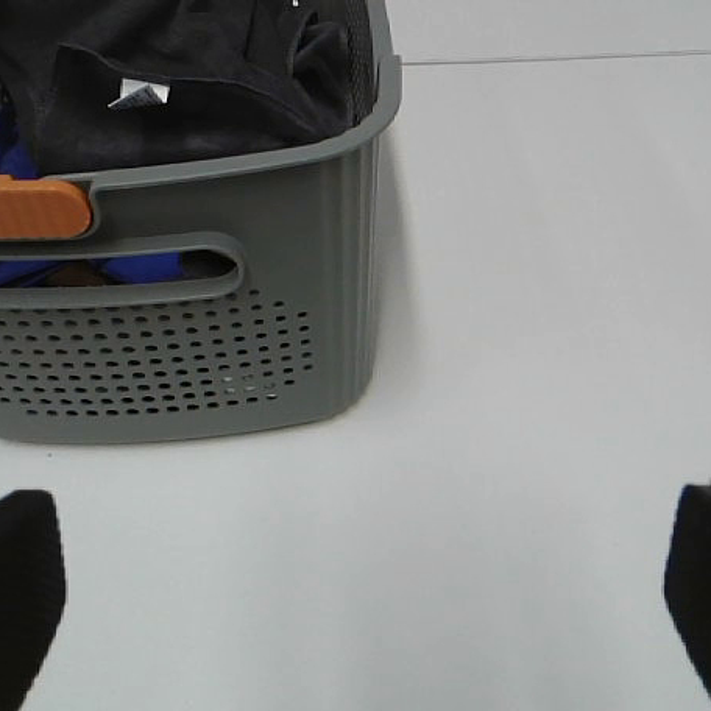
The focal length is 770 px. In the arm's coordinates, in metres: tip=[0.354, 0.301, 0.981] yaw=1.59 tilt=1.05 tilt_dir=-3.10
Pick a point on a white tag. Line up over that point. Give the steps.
White tag: at (139, 94)
Spot straight below the gripper: below the picture
Error right in the picture ≈ -0.126 m
Error up in the picture ≈ 0.320 m
Picture right, in the arm's axes = (cos(yaw), sin(yaw)) = (cos(1.59), sin(1.59)) = (-0.019, 1.000)
Picture up, in the arm's axes = (-sin(yaw), cos(yaw)) = (-1.000, -0.019)
Move = error right · picture right + error up · picture up = -0.126 · (-0.019, 1.000) + 0.320 · (-1.000, -0.019) = (-0.318, -0.132) m
Goal = tip + move = (0.354, 0.301) + (-0.318, -0.132) = (0.036, 0.169) m
Length of the move = √((-0.318)² + (-0.132)²) = 0.344 m
Lined up to begin with (within 0.02 m)? 0.344 ≥ 0.02, so no
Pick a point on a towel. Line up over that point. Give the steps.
Towel: at (184, 80)
Spot straight below the gripper: below the picture
Error right in the picture ≈ -0.104 m
Error up in the picture ≈ 0.336 m
Picture right, in the arm's axes = (cos(yaw), sin(yaw)) = (cos(1.59), sin(1.59)) = (-0.019, 1.000)
Picture up, in the arm's axes = (-sin(yaw), cos(yaw)) = (-1.000, -0.019)
Move = error right · picture right + error up · picture up = -0.104 · (-0.019, 1.000) + 0.336 · (-1.000, -0.019) = (-0.334, -0.110) m
Goal = tip + move = (0.354, 0.301) + (-0.334, -0.110) = (0.020, 0.191) m
Length of the move = √((-0.334)² + (-0.110)²) = 0.352 m
Lined up to begin with (within 0.02 m)? 0.352 ≥ 0.02, so no
